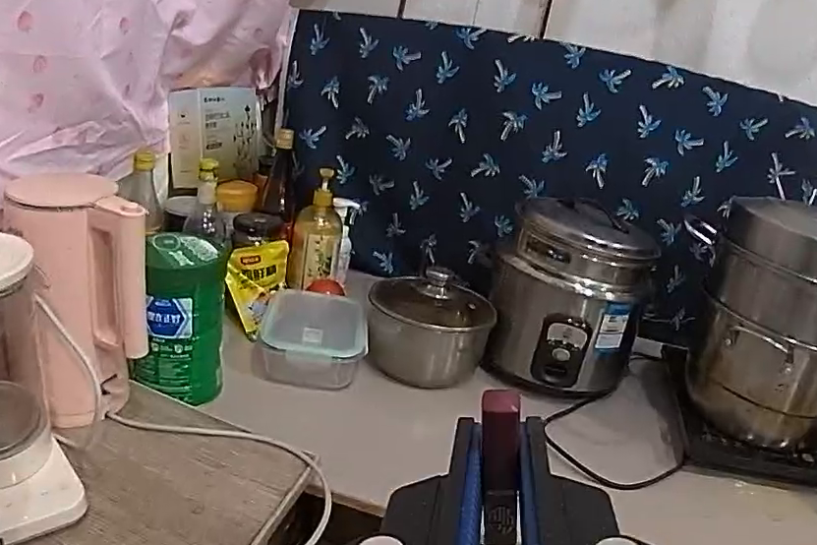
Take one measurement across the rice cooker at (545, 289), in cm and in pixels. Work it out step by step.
Real size ~ 22.2 cm
Edge pixels: (495, 272), (638, 321)
Size in the image = sqrt((638 - 495)**2 + (321 - 272)**2) = 151 px
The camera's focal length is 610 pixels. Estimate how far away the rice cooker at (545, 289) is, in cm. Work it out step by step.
Depth = focal length * real size / size in the image = 610 * 22.2 / 151 = 89.7 cm
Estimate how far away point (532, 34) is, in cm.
111.0
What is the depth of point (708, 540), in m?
0.637
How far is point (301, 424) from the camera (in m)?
0.691
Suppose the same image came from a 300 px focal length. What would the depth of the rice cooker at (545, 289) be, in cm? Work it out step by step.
Depth = focal length * real size / size in the image = 300 * 22.2 / 151 = 44.1 cm
